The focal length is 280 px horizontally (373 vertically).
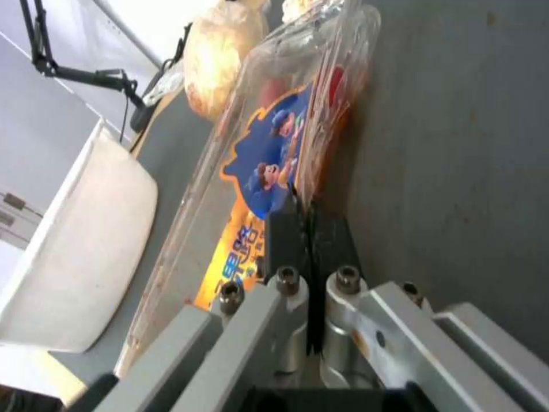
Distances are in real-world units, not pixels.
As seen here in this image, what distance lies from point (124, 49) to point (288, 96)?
3.092ft

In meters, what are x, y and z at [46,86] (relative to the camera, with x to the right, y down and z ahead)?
(-0.827, -0.325, 1.019)

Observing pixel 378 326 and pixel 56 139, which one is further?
pixel 56 139

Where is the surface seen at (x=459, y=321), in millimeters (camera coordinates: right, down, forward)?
(47, 22, 71)

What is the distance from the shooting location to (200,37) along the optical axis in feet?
0.830

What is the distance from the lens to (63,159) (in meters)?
0.981

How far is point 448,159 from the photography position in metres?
0.115

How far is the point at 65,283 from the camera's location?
0.259 metres

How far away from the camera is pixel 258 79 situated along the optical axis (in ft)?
0.592

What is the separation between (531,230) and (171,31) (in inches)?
37.27

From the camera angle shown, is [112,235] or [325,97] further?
[112,235]

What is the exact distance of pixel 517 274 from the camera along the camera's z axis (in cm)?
8.6

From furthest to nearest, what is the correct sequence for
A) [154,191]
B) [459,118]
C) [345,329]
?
[154,191]
[459,118]
[345,329]

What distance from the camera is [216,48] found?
247 mm

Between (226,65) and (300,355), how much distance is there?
210mm

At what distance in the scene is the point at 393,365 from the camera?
7.3 cm

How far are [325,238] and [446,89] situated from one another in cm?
8.0

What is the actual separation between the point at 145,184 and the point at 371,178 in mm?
294

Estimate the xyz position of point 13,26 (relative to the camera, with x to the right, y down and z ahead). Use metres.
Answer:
(-0.847, -0.438, 0.916)

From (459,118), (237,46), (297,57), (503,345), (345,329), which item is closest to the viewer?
(503,345)

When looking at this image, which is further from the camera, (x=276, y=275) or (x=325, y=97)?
(x=325, y=97)

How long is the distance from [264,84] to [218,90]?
0.094m

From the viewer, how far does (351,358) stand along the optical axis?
90 mm
